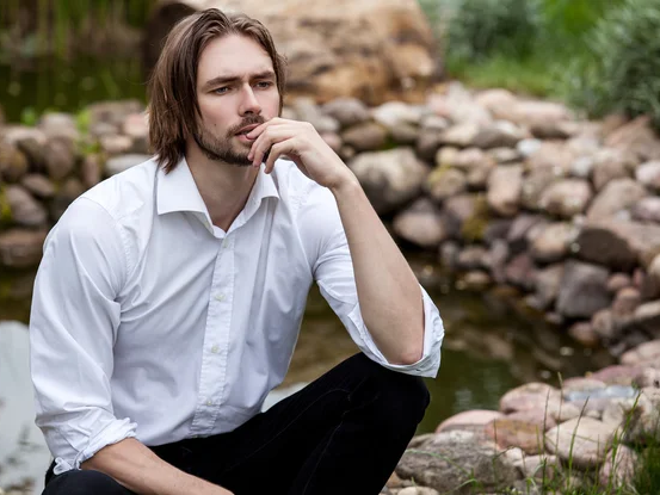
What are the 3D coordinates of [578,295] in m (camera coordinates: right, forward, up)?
(1.12, 4.59, -0.21)

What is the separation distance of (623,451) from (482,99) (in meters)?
4.37

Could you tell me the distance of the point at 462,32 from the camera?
8255 mm

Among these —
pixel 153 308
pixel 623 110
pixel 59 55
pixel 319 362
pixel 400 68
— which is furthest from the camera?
pixel 59 55

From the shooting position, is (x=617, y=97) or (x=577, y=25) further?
(x=577, y=25)

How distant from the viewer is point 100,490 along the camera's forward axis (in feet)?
6.05

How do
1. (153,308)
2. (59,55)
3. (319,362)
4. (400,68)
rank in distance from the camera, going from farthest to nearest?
(59,55) → (400,68) → (319,362) → (153,308)

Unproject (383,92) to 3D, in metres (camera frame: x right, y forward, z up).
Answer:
(0.36, 6.93, 1.05)

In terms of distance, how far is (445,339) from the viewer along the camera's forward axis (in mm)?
4433

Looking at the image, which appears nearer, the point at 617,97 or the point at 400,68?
the point at 617,97

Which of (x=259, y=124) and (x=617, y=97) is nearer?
(x=259, y=124)

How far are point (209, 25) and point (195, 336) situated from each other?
652mm

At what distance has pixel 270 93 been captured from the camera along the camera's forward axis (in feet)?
7.13

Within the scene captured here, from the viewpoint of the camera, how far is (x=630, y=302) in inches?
173

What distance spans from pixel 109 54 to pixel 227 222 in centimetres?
777

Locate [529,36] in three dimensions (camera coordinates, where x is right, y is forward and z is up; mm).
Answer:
(1620, 8305, 1717)

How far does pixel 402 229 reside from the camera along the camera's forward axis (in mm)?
5653

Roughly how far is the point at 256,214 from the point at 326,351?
2.07 m

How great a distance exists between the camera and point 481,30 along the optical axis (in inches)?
325

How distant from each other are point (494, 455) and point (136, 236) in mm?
986

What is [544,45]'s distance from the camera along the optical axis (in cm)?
813

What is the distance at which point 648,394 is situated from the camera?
296 centimetres

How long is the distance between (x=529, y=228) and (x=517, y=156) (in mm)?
551
